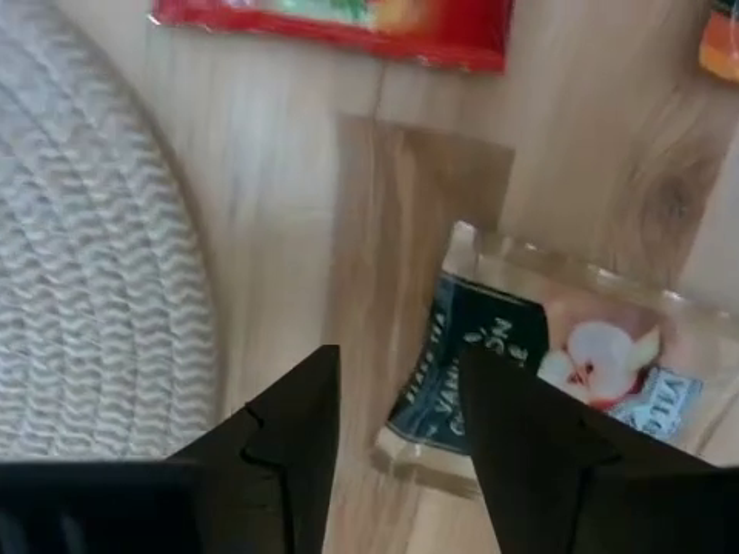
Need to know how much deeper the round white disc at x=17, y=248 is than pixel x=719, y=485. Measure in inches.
2.9

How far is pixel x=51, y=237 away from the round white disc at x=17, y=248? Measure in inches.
0.4

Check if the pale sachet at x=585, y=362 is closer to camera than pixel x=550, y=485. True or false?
False.

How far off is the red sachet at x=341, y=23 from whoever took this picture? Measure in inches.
4.1

